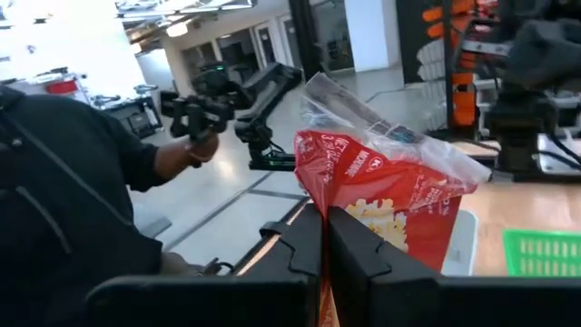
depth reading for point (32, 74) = 3.5 meters
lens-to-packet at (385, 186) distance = 0.1 meters
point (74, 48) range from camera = 3.7 meters
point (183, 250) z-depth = 2.0 meters
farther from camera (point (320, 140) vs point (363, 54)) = Point (363, 54)
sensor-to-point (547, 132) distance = 0.5 meters
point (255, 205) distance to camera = 2.3 meters
